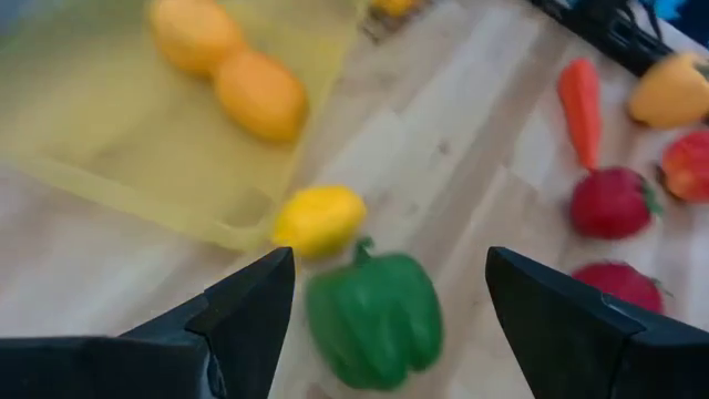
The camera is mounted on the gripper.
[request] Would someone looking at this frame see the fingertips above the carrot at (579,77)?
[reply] No.
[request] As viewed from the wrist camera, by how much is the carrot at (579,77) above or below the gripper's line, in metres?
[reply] 0.053 metres up.
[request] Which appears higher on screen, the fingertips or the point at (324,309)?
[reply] The fingertips.
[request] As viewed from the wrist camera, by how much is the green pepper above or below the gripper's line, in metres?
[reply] 0.064 metres down.
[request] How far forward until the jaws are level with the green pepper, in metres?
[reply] 0.068 metres.
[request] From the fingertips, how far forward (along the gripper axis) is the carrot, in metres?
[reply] 0.336 metres.
